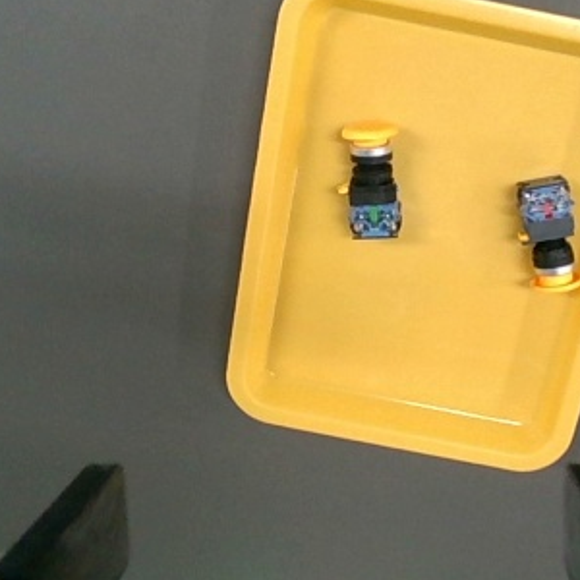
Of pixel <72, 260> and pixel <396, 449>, pixel <396, 449> is higher.
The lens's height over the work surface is 53 centimetres.
